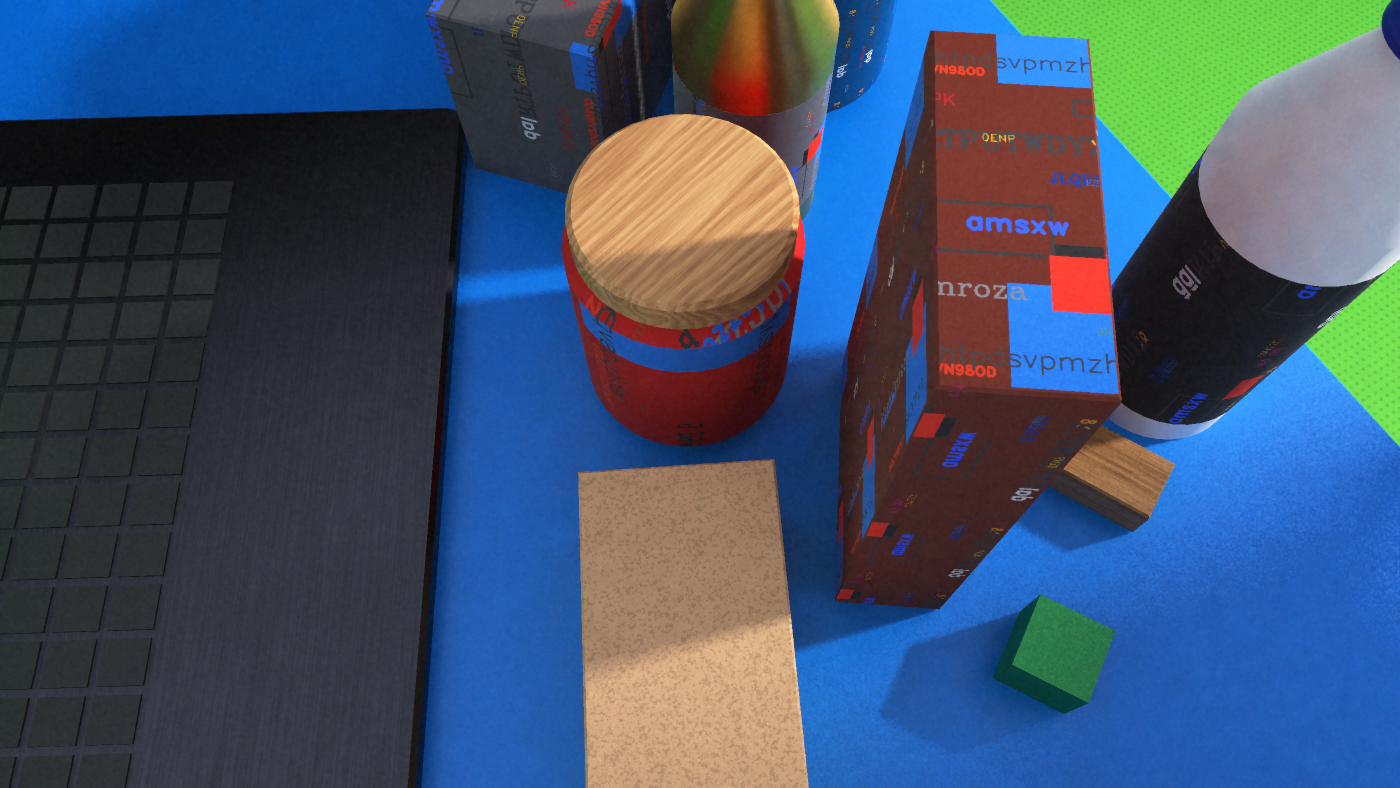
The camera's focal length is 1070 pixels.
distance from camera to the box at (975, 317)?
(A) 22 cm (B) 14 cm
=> A
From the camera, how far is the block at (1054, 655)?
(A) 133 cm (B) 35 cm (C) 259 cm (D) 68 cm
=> B
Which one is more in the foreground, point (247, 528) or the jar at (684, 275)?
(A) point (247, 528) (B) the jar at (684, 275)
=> B
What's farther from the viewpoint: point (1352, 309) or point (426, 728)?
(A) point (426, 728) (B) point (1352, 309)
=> B
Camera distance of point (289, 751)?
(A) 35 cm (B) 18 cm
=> A
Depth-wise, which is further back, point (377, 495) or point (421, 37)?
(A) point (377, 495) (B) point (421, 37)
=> B
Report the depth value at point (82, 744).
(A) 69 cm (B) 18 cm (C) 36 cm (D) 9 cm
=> C
